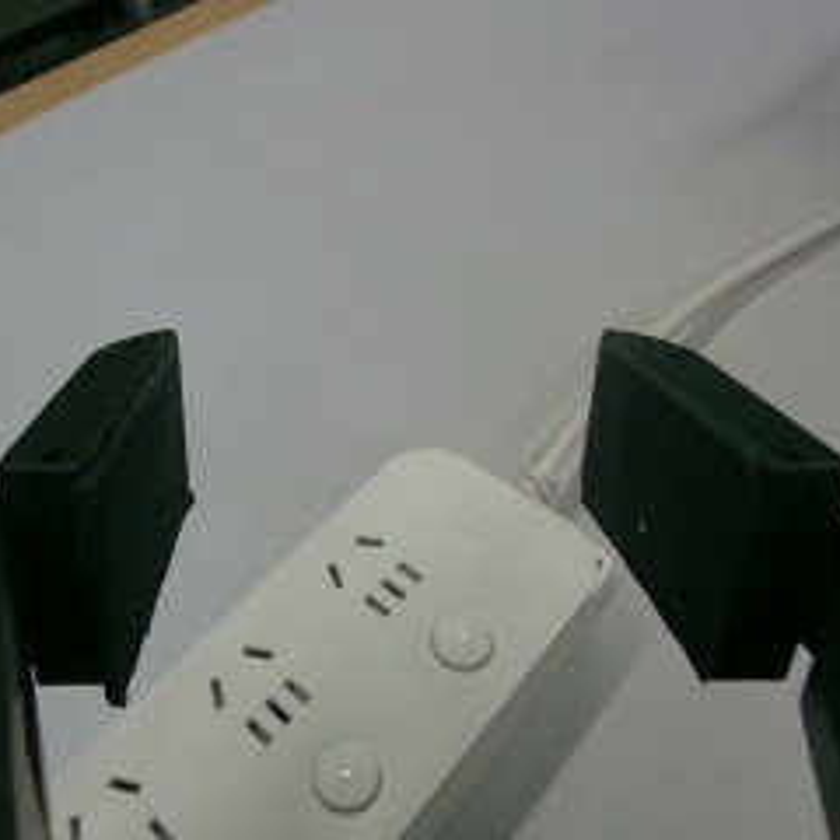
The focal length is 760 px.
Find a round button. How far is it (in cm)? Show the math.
Position in the image: (348, 771)
Edge pixels: (316, 777), (379, 777)
Apparent size = 379 - 316 = 63 px
Real size ≈ 1.4 cm
Depth = focal length · real size / apparent size = 760 · 1.4 / 63 = 16.9 cm
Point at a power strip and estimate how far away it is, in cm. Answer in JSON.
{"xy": [334, 715], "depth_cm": 17.6}
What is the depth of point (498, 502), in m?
0.209
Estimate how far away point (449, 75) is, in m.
0.451
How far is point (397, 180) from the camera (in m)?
0.381
